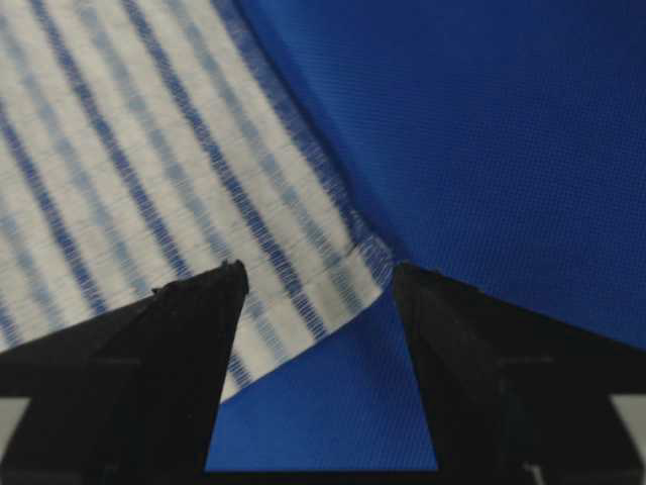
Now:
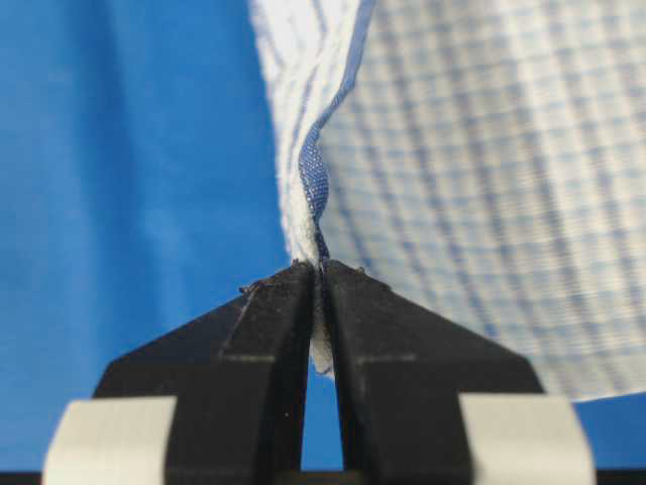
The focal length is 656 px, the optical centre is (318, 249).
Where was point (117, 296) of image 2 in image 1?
out of view
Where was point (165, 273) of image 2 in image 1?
out of view
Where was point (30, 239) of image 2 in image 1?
out of view
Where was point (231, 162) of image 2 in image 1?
out of view
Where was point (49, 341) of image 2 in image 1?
out of view
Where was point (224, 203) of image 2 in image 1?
out of view
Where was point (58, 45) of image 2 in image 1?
out of view
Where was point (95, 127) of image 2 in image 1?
out of view
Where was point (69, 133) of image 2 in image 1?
out of view
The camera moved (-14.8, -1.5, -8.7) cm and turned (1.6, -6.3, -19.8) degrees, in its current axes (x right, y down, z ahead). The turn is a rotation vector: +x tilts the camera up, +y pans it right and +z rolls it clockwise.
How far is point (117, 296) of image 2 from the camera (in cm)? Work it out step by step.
Same point in image 1: out of view, so can't triangulate
Depth ~ 30.0 cm
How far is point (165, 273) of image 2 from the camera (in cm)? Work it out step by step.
Same point in image 1: out of view, so can't triangulate
Depth ~ 30.3 cm
